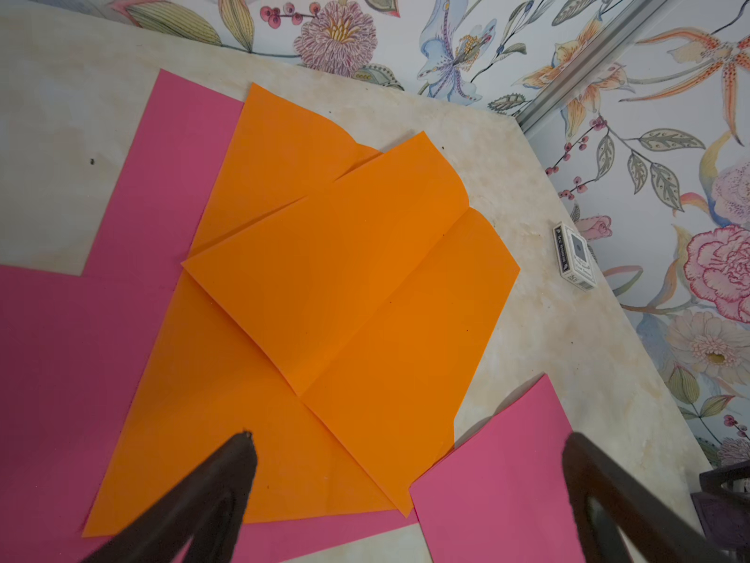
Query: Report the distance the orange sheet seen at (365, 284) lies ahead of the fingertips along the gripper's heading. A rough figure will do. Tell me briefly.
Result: 168 millimetres or so.
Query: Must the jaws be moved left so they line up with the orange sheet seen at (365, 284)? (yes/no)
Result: yes
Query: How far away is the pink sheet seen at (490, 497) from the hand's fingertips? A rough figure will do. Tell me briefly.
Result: 202 millimetres from the fingertips.
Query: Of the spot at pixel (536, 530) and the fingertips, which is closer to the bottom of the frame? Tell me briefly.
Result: The spot at pixel (536, 530) is nearer the bottom of the frame than the fingertips.
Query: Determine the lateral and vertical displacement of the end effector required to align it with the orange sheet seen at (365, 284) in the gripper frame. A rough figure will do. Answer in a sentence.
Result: Move 37 millimetres to the left and 37 millimetres down.
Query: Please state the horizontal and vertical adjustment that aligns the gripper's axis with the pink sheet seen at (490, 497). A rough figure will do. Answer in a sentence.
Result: Aligning the claw with the pink sheet seen at (490, 497) in the gripper's own frame takes 64 millimetres to the right and 171 millimetres down.
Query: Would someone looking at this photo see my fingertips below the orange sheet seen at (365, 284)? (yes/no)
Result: Yes.
